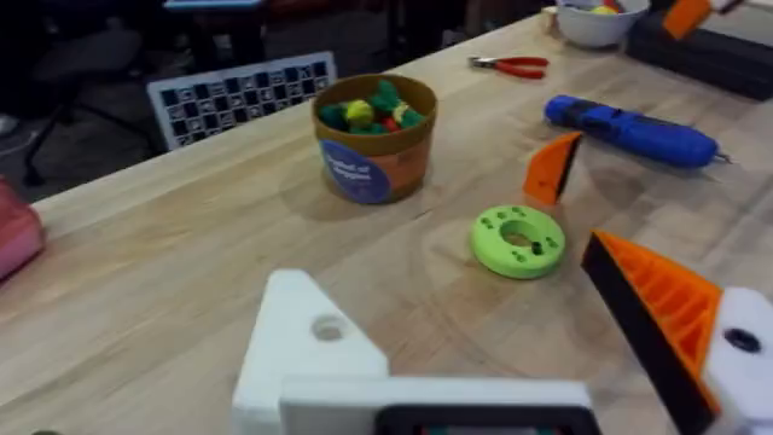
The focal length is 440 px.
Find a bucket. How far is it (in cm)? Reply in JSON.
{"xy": [375, 163], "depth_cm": 45.4}
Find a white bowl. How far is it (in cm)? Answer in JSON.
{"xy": [592, 29], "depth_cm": 75.9}
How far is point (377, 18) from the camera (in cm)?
354.6
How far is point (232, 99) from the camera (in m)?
1.548
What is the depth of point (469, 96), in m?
0.687
